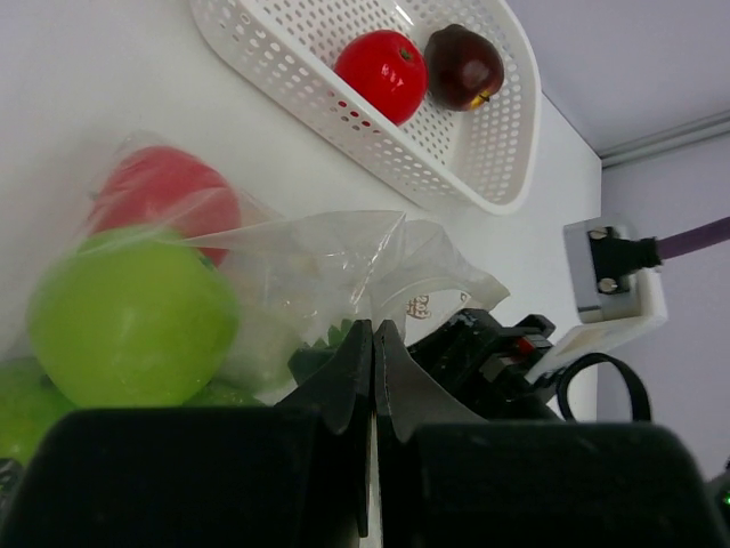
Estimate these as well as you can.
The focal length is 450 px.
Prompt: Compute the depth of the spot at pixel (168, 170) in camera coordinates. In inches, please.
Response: approx. 9.4 inches

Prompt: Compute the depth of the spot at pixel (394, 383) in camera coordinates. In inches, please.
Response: approx. 3.7 inches

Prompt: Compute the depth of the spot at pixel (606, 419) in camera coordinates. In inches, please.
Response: approx. 26.6 inches

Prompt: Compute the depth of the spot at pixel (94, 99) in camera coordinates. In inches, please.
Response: approx. 10.7 inches

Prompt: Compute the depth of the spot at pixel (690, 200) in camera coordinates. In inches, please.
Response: approx. 27.7 inches

